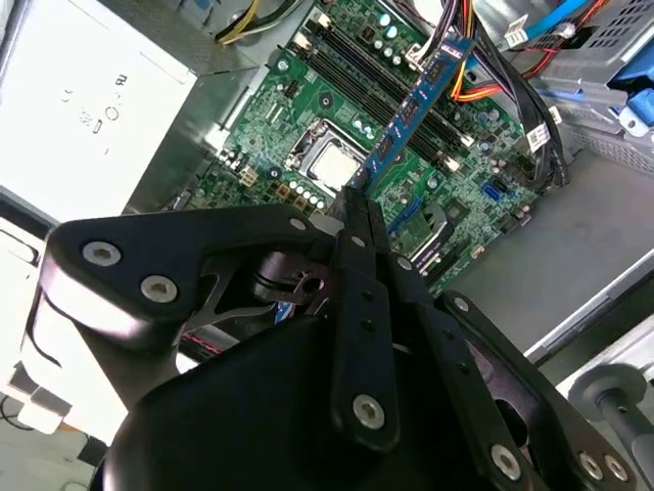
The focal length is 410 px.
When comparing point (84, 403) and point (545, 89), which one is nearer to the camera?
point (84, 403)

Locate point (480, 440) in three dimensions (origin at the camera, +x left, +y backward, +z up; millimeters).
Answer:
(-26, -69, -34)

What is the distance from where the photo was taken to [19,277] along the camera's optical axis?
22.5cm

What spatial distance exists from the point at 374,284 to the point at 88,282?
63mm

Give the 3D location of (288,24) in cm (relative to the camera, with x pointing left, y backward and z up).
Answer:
(2.9, -30.9, 16.8)

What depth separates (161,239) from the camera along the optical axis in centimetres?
8.7

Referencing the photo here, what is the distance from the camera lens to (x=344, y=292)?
0.094 m

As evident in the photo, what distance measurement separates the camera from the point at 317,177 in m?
0.346

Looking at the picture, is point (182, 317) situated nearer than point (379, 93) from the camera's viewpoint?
Yes

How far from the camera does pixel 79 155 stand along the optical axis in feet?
0.682

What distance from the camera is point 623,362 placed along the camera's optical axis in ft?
1.448

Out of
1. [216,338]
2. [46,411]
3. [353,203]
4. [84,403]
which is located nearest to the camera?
[84,403]

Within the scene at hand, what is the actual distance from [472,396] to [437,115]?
0.926 ft

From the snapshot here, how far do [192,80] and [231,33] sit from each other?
126 mm

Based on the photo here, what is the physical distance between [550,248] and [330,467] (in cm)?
29.8

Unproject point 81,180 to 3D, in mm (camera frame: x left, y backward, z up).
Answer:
(130, -214, 33)

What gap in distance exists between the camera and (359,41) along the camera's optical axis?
30.0 centimetres

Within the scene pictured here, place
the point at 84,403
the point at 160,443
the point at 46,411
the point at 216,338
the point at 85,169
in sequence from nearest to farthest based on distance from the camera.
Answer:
the point at 160,443 → the point at 84,403 → the point at 85,169 → the point at 216,338 → the point at 46,411

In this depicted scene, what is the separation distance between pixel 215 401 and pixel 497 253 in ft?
1.110

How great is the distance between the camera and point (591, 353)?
225 mm

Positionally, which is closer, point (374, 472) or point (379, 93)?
point (374, 472)

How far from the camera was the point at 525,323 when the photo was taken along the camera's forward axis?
276 mm

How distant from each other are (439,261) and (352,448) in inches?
12.94
